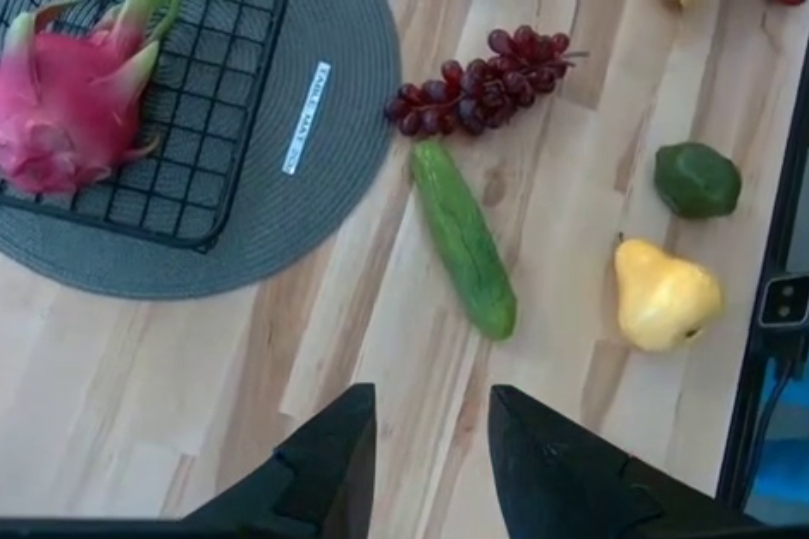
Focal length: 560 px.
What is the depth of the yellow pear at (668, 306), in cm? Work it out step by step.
Actual size ≈ 7.0 cm
Edges: (668, 255), (668, 350)
Size in pixels = 350 - 255 = 95 px
Distance from the camera = focal length * actual size / size in pixels = 560 * 7.0 / 95 = 41.3 cm
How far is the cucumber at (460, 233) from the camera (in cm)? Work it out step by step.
Actual size ≈ 16.3 cm
Edges: (421, 141), (504, 338)
Size in pixels = sqrt((504 - 421)^2 + (338 - 141)^2) = 214 px
Distance from the camera = focal length * actual size / size in pixels = 560 * 16.3 / 214 = 42.7 cm
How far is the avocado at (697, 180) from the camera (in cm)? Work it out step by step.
Actual size ≈ 5.8 cm
Edges: (697, 143), (697, 217)
Size in pixels = 217 - 143 = 74 px
Distance from the camera = focal length * actual size / size in pixels = 560 * 5.8 / 74 = 43.9 cm
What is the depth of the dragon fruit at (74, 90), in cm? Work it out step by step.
Actual size ≈ 9.6 cm
Edges: (74, 37), (74, 190)
Size in pixels = 190 - 37 = 153 px
Distance from the camera = focal length * actual size / size in pixels = 560 * 9.6 / 153 = 35.1 cm
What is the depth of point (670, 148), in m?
0.451
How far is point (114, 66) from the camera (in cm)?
35.8
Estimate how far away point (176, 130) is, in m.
0.421
